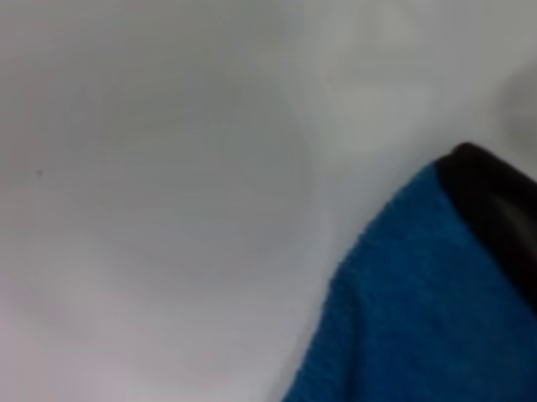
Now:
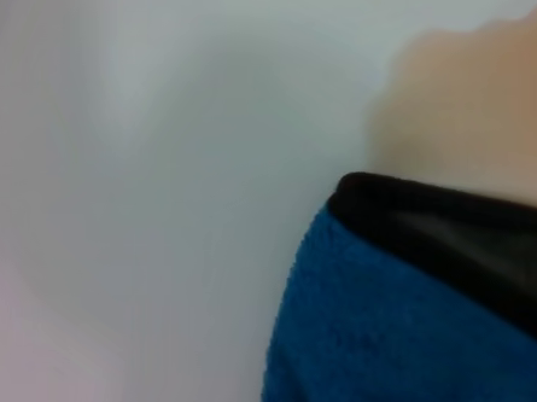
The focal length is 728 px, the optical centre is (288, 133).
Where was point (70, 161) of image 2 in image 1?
out of view
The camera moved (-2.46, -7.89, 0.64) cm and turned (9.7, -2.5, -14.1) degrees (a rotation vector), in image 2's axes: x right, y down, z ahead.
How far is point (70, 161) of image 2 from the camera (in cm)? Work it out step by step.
In image 1: out of view, so can't triangulate
Estimated depth ≈ 19.7 cm
